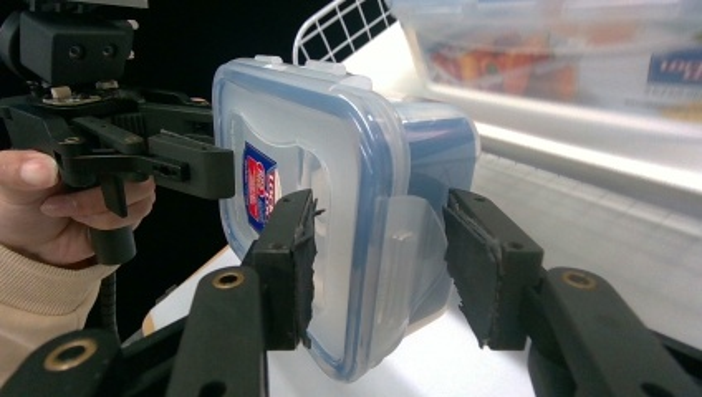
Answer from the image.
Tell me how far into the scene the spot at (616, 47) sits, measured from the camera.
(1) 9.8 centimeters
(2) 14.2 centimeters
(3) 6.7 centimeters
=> 2
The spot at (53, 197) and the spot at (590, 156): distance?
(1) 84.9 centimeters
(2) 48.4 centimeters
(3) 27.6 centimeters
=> 3
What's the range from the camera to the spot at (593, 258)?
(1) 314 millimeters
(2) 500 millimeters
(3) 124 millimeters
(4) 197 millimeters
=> 1
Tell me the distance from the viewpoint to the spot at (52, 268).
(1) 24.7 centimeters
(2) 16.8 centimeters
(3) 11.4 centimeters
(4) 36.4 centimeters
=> 1
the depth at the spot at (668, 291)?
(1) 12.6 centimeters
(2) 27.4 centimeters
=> 2
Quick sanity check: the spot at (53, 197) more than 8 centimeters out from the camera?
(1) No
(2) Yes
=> 2
